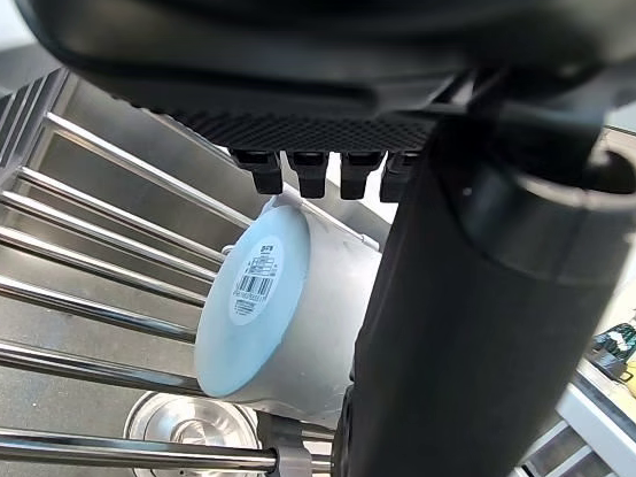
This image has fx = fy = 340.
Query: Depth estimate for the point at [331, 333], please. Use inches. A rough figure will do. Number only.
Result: 4
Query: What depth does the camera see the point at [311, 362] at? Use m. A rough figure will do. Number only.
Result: 0.11
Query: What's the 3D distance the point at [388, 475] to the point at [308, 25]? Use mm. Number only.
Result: 75
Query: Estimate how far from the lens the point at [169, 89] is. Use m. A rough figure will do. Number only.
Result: 0.05
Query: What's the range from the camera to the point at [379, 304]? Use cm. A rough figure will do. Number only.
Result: 6
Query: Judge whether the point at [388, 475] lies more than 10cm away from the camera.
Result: no
